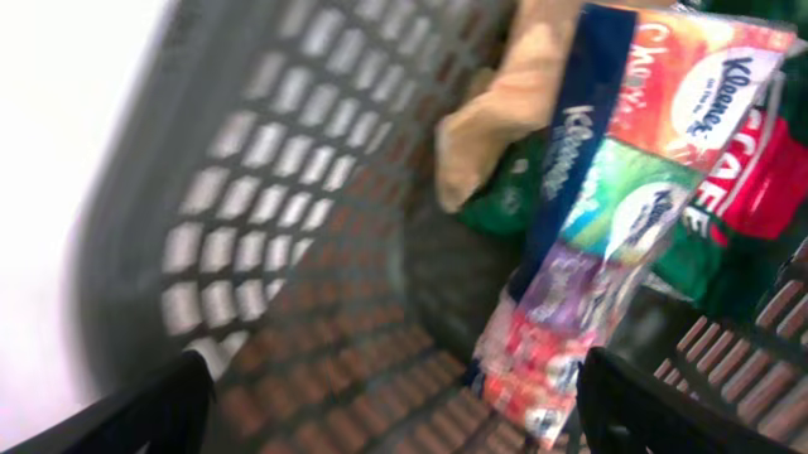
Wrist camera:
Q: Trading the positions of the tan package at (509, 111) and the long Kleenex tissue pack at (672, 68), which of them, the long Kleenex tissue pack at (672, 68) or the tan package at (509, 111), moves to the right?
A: The tan package.
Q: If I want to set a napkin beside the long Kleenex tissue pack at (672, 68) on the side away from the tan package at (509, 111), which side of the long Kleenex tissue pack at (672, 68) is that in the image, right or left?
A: Right.
